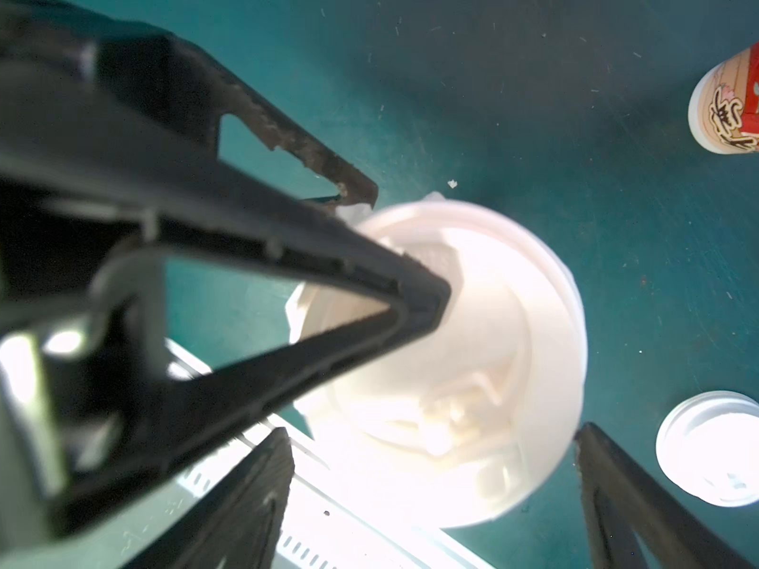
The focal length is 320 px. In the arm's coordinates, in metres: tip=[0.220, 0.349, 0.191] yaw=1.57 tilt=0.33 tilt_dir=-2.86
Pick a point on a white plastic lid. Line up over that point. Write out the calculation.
White plastic lid: at (489, 368)
Spot straight below the gripper: (427, 454)
Gap right in the picture ≈ 0.018 m
Gap up in the picture ≈ 0.025 m
Picture right, in the arm's axes = (cos(yaw), sin(yaw)) = (cos(1.57), sin(1.57)) = (0.001, 1.000)
Picture up, in the arm's axes = (-sin(yaw), cos(yaw)) = (-1.000, 0.001)
Move = gap right · picture right + gap up · picture up = 0.018 · (0.001, 1.000) + 0.025 · (-1.000, 0.001) = (-0.025, 0.018) m
Target = tip + move = (0.220, 0.349) + (-0.025, 0.018) = (0.195, 0.367) m
Distance to move = √((-0.025)² + 0.018²) = 0.031 m
Already lined up (within 0.02 m)? 0.031 ≥ 0.02, so no
